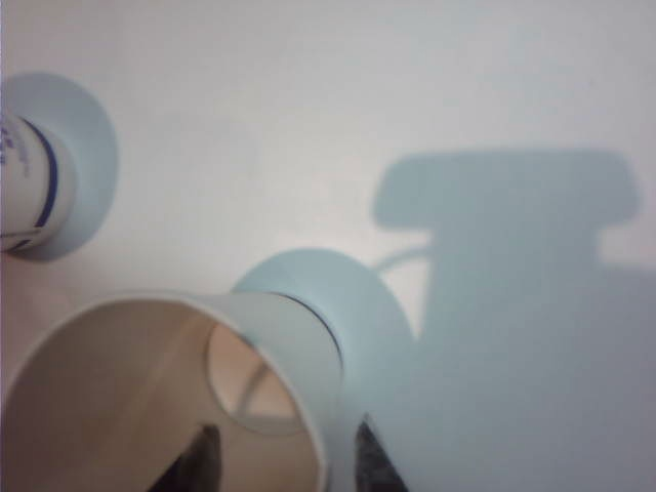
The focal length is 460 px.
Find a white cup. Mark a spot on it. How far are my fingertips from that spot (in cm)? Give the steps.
Where the fingertips would meet: pixel (290, 426), depth: about 9.6 cm
White cup: pixel (37, 178), depth: about 16.5 cm
Ahead = object depth - fingertip depth = 16.5 - 9.6 = 6.9 cm
Right of the fingertips: about -9.6 cm
Down from the fingertips: about -6.0 cm
Total distance = sqrt(ahead^2 + right^2 + down^2) = sqrt(6.9^2 + (-9.6)^2 + (-6.0)^2) = 13.3 cm
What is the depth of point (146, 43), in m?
0.183
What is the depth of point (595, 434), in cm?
15.7
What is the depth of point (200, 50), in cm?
17.9
